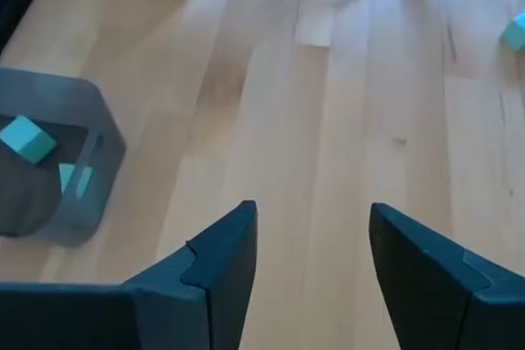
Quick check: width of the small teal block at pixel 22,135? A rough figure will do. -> 1 inch.
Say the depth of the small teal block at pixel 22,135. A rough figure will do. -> 13 inches.
